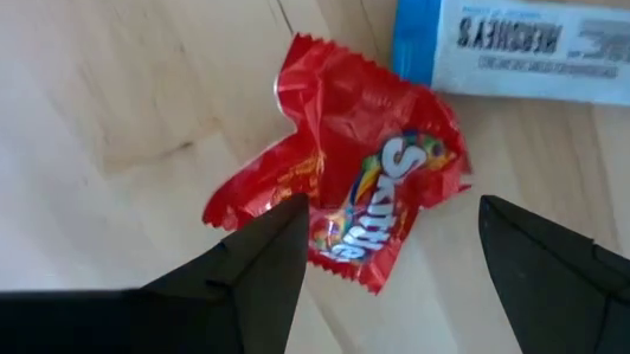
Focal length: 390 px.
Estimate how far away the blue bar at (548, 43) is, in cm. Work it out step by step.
True size ≈ 2.9 cm
Opposite edges: (543, 97), (553, 2)
Apparent size = √((553 − 543)² + (97 − 2)²) = 96 px
Depth = focal length × true size ÷ apparent size = 390 × 2.9 ÷ 96 = 11.8 cm
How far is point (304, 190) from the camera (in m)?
0.114
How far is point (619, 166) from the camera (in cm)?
14.5
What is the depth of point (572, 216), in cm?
15.0
